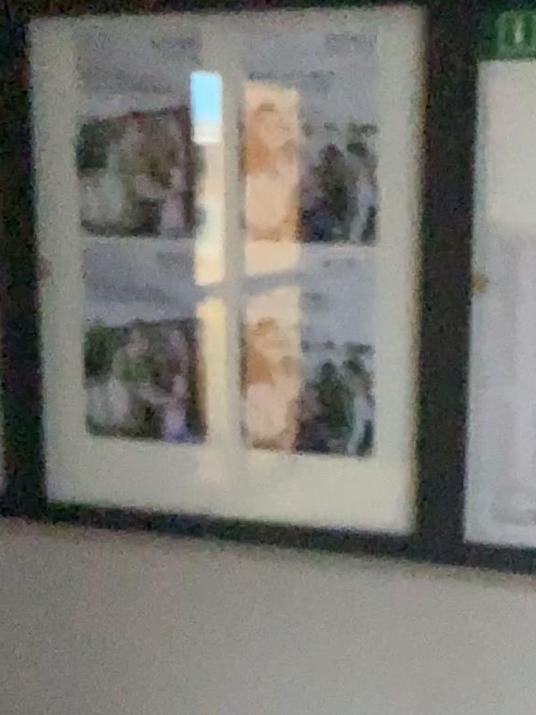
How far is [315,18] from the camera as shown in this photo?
2947 mm

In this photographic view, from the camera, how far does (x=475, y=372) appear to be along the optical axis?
2.89 meters

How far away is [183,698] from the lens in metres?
3.27

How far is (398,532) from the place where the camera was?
3.00 m

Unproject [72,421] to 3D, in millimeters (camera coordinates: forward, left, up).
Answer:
(3277, 425, -140)

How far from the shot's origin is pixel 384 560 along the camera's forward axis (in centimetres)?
303

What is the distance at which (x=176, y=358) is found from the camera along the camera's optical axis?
10.4ft

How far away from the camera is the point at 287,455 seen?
3090 millimetres

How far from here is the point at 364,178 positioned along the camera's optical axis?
2.95 m

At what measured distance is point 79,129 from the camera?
10.5 ft
